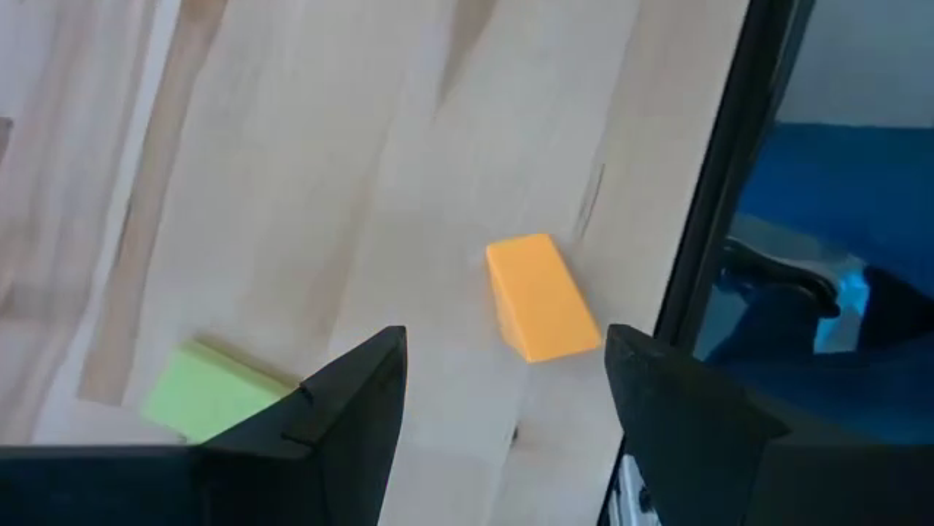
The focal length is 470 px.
Q1. Which should a helper touch first if told to work through the objects from right to left in this photo, the yellow-green block seen at 212,393 or the orange block seen at 540,297?
A1. the orange block

Q2. Scanning the camera image from right to left, does the yellow-green block seen at 212,393 show up earlier than the gripper?
A2. no

Q3. In top-left-origin pixel coordinates, would checking whether the y of the orange block seen at 540,297 is below the y of the yellow-green block seen at 212,393 numerically return true?
A3. yes

